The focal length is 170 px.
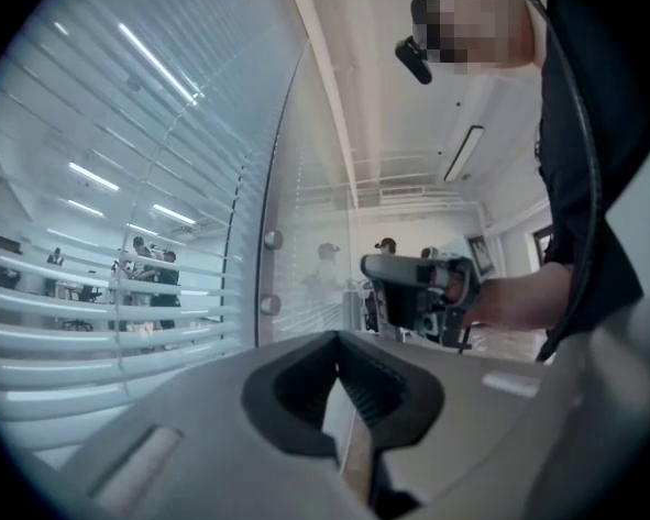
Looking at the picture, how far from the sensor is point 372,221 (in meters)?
3.329

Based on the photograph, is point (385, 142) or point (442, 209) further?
point (442, 209)

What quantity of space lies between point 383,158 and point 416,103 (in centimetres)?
108.2

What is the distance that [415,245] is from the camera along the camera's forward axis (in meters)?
3.043

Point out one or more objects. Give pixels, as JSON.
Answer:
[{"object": "small round knobs", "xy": [273, 239]}]

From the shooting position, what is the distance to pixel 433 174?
264.6 centimetres

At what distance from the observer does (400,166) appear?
262.0 cm

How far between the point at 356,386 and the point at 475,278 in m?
0.200

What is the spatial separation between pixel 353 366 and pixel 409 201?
142.79 inches

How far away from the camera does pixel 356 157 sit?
253.0 centimetres

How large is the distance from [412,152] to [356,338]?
10.461 ft

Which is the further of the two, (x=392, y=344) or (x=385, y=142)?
(x=385, y=142)

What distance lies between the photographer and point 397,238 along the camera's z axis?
3157 millimetres

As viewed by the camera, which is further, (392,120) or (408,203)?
(408,203)

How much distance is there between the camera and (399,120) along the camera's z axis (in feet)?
5.720

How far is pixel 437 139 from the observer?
190.7 cm

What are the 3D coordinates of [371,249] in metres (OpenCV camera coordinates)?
(0.924, -0.216, 3.247)

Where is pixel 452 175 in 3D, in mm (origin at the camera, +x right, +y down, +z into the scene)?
(2021, -1315, 2048)
